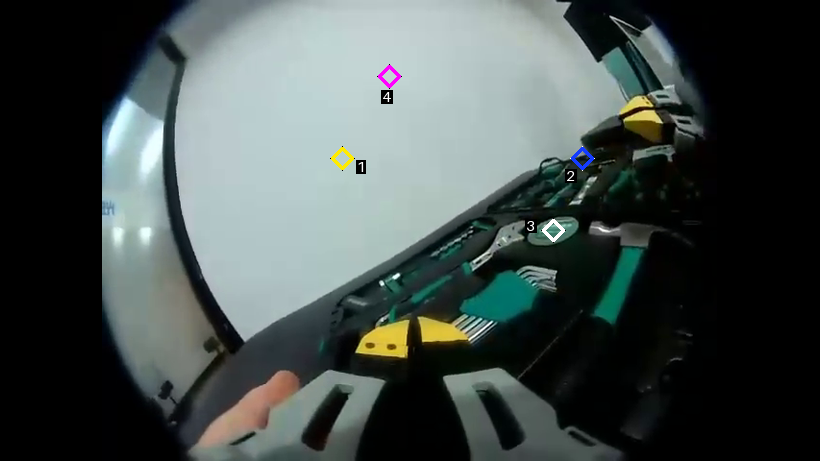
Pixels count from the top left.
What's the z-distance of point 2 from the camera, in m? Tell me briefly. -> Maybe 0.321 m.
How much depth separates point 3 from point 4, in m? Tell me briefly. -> By about 0.370 m.
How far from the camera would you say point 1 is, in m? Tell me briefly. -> I'd say 0.510 m.
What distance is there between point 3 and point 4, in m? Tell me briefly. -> About 0.659 m.
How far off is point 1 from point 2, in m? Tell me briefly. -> About 0.608 m.
